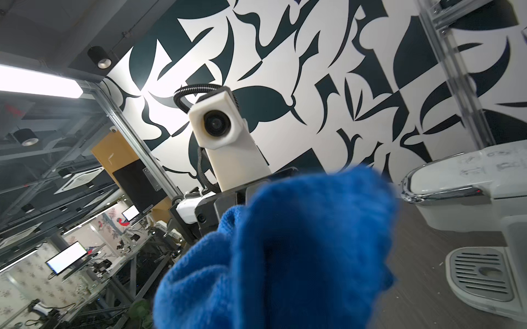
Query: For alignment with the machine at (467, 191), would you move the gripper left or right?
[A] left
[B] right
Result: B
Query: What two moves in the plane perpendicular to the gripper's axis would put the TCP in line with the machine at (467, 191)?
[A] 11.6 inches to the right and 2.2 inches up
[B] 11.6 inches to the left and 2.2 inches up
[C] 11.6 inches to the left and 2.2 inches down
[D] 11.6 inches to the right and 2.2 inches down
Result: D
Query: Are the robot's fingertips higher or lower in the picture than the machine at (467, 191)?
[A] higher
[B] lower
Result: B
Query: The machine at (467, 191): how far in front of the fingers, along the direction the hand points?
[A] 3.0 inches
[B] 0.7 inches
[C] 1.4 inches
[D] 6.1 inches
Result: D
